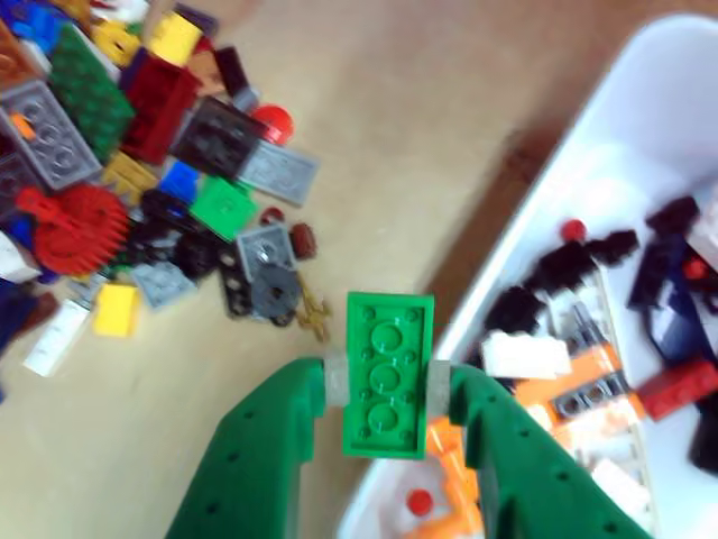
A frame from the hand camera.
1. How far apart are the bin at (x=505, y=292) and the point at (x=504, y=26) in real space, point to point? A rough figure will do. Tell me briefly.
Roughly 107 millimetres.
2. 200 millimetres — is the point at (x=138, y=188) closer than that to the camera?
yes
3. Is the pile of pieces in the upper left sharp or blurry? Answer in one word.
Blurry
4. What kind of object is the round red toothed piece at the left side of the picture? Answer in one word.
Gear
5. Between the point at (x=16, y=382) and the point at (x=422, y=248), how far is it? A rough figure will do. Tell me briefly.
Estimated: 140 millimetres.
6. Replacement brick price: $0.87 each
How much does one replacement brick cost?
One replacement brick costs $0.87.
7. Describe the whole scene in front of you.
Your gripper is holding a green toy brick with its hollow underside facing the camera. To the left, a pile of mixed colorful building pieces lies on a tan surface. To the right is a white container with more pieces inside, including orange, black, white and red ones.
8. Does the point at (x=564, y=70) or the bin at (x=505, y=292) sit farther from the camera? Tell me briefly.
The point at (x=564, y=70) is deeper.
